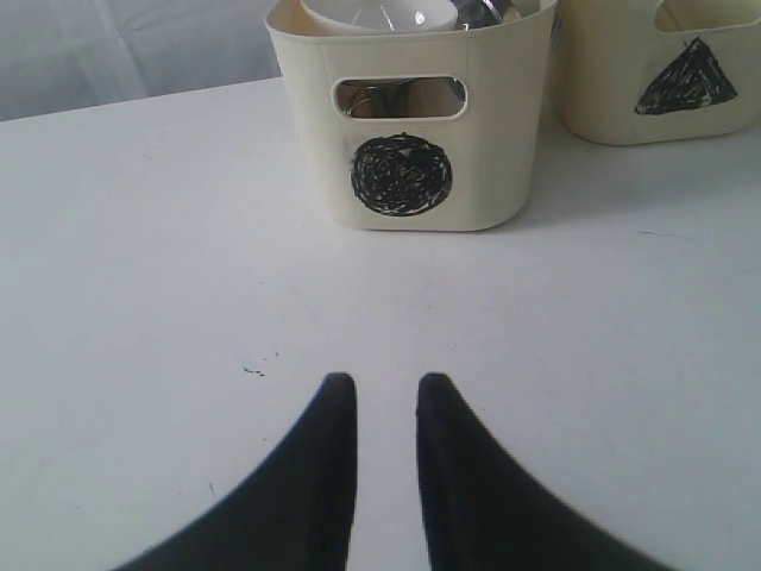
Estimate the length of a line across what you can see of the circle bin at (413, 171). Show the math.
True span ≈ 16.0 cm
Edge pixels: (294, 115), (539, 115)
Span in the image = 539 - 294 = 245 px
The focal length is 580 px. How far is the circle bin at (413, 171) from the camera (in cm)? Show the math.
Distance = focal length · true span / span in the image = 580 · 16.0 / 245 = 37.9 cm
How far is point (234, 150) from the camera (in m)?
0.59
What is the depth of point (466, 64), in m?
0.33
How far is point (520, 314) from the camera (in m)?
0.37
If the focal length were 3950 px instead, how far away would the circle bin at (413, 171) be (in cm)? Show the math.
Distance = focal length · true span / span in the image = 3950 · 16.0 / 245 = 258.0 cm
